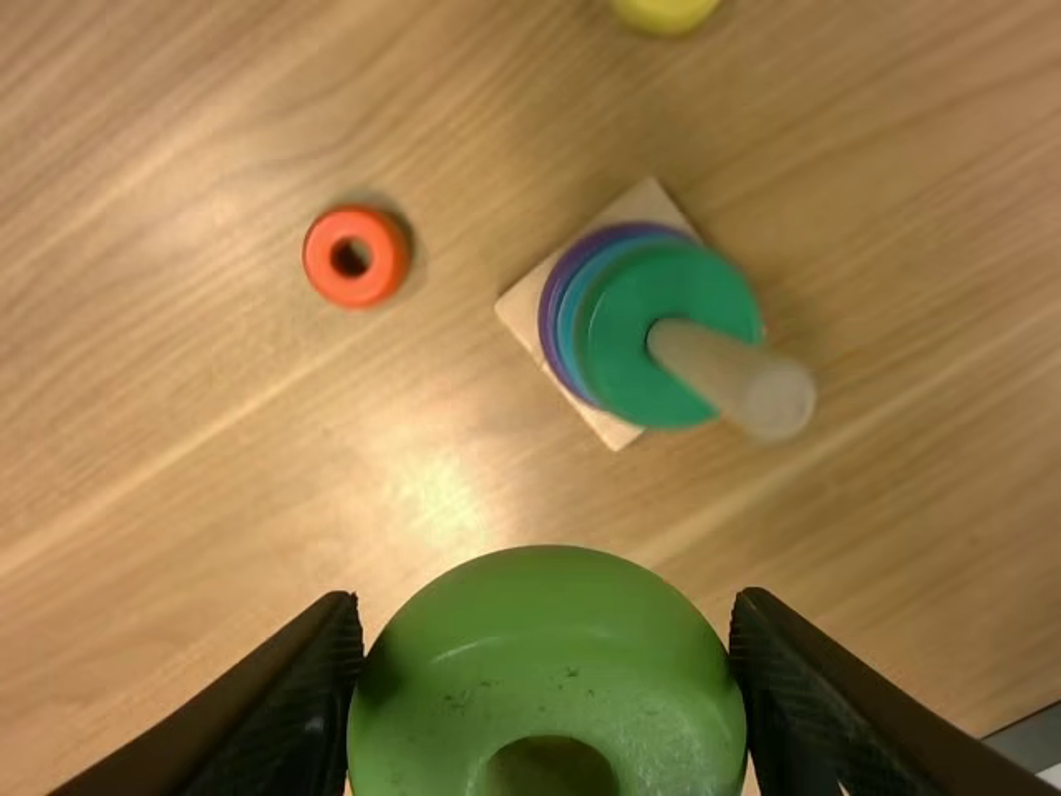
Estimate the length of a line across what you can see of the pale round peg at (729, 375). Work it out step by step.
Physical span ≈ 1.4 cm
Endpoints: (714, 406), (745, 344)
Apparent span = √((745 − 714)² + (406 − 344)²) = 69 px
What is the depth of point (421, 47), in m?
0.268
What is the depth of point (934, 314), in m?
0.292
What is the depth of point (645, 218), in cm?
26.3
